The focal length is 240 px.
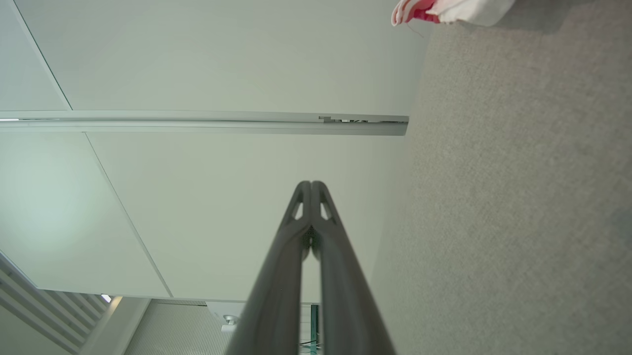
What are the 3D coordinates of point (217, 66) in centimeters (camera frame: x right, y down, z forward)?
(-26.0, -28.7, 64.3)

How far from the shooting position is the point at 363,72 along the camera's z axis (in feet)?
2.087

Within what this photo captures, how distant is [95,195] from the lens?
0.922 metres

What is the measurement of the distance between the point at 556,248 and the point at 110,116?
1.006 m

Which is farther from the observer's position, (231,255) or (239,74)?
(231,255)

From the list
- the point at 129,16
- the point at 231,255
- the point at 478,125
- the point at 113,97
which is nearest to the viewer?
the point at 478,125

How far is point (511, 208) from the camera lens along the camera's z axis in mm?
167

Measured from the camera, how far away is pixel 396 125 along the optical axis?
2.390ft

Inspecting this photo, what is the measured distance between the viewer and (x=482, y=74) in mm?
202

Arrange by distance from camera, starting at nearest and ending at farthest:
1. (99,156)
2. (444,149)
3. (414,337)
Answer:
(444,149) < (414,337) < (99,156)

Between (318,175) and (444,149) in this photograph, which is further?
(318,175)

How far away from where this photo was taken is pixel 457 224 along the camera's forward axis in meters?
0.231

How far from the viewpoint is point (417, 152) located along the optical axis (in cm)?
34.5

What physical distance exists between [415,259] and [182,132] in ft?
2.435

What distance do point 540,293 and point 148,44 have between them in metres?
0.846

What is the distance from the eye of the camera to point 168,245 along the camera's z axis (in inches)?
42.19

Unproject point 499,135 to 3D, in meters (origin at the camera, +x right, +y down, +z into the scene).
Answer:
(0.139, -0.029, 0.180)

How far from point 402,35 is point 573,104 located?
54.8cm

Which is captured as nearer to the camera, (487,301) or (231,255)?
(487,301)

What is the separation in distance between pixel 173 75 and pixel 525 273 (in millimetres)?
806

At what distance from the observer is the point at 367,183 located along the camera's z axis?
0.846 m

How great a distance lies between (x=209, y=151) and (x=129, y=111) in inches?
10.13

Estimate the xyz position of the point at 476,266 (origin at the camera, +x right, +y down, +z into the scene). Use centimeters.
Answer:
(13.7, 7.8, 20.2)
